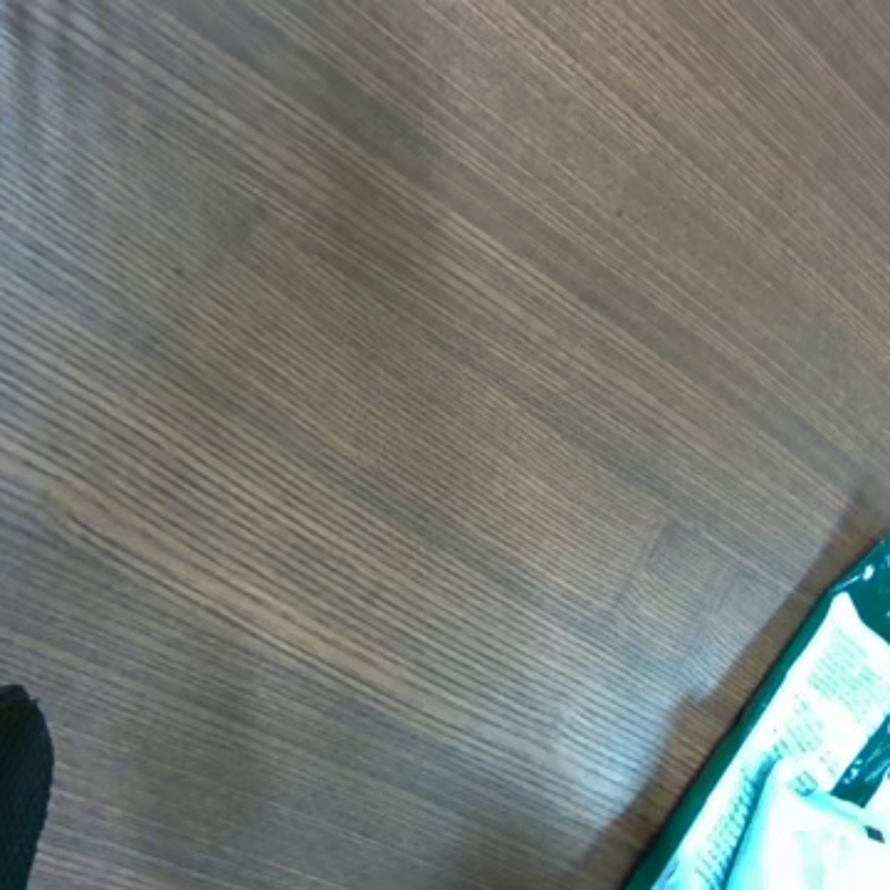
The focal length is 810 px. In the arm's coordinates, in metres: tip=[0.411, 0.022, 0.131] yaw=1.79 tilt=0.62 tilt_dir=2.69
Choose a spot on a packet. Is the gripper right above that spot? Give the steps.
Packet: pixel (824, 718)
Spot straight below the gripper: (294, 568)
Error right in the image ≈ 0.191 m
Error up in the image ≈ -0.063 m
Image right, in the arm's axes = (cos(yaw), sin(yaw)) = (cos(1.79), sin(1.79)) = (-0.217, 0.976)
Image up, in the arm's axes = (-sin(yaw), cos(yaw)) = (-0.976, -0.217)
Move = error right · image right + error up · image up = 0.191 · (-0.217, 0.976) + (-0.063) · (-0.976, -0.217) = (0.020, 0.200) m
Goal = tip + move = (0.411, 0.022) + (0.020, 0.200) = (0.431, 0.222) m
Distance to move = √(0.020² + 0.200²) = 0.201 m
Lined up (within 0.02 m)? 0.201 ≥ 0.02, so no
